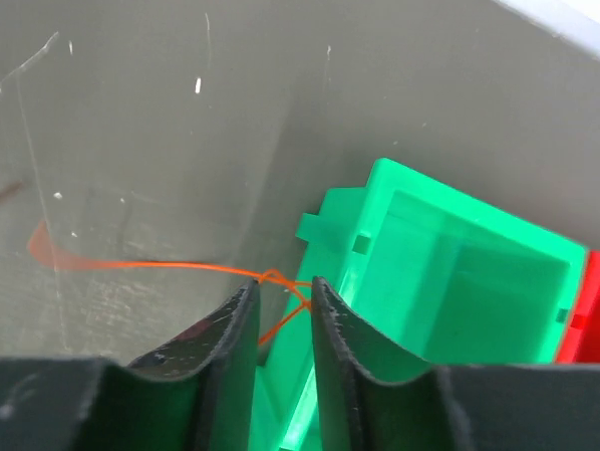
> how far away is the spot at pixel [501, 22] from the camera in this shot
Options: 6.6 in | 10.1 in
10.1 in
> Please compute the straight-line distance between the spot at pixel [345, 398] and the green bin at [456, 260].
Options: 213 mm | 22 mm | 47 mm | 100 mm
213 mm
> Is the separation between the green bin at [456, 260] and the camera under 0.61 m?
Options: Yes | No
Yes
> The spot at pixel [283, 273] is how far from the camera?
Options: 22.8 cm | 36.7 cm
22.8 cm
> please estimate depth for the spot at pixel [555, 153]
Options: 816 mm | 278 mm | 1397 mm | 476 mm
278 mm
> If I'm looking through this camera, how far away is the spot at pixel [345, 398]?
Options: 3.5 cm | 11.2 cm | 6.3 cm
6.3 cm
